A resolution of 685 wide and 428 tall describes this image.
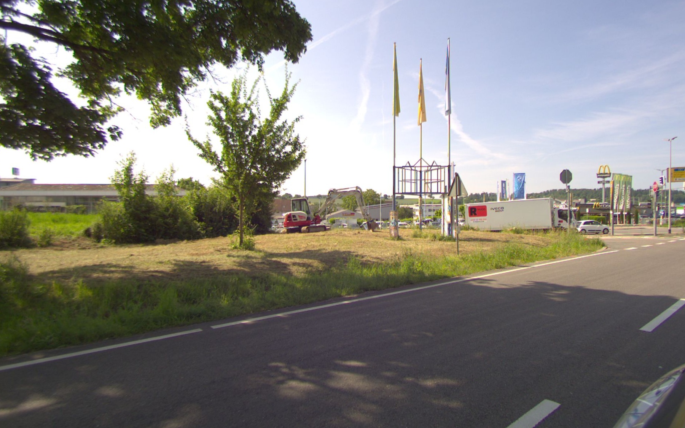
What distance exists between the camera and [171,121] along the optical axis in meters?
13.5

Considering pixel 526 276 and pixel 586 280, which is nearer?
pixel 586 280

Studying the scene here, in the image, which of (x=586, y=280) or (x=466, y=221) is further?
(x=466, y=221)

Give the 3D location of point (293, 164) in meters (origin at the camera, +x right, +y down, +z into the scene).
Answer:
(-1.77, -1.72, 13.82)

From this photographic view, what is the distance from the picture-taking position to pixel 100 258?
38.4ft

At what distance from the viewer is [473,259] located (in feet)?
40.1

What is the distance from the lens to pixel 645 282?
8.48 meters

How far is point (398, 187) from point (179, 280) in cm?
1679

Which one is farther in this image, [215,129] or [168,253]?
[215,129]

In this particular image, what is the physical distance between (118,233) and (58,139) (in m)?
13.7

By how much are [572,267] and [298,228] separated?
18749 millimetres

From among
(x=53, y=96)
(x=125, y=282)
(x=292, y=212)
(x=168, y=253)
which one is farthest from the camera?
(x=292, y=212)

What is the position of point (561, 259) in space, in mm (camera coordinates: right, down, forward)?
(7518, 1506, 12947)

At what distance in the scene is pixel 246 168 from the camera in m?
13.9

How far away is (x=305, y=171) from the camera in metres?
35.1

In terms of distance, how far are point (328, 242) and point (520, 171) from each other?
46.6m

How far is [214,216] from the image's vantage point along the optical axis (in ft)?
83.6

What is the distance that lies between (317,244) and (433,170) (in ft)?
37.4

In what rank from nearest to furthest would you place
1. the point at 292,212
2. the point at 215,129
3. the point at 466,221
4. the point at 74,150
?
the point at 74,150 < the point at 215,129 < the point at 292,212 < the point at 466,221

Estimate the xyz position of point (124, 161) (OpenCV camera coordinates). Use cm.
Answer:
(-1218, -283, 2121)

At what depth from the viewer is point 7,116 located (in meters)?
6.88

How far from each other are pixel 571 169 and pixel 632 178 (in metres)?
60.3

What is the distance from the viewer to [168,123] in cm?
1360
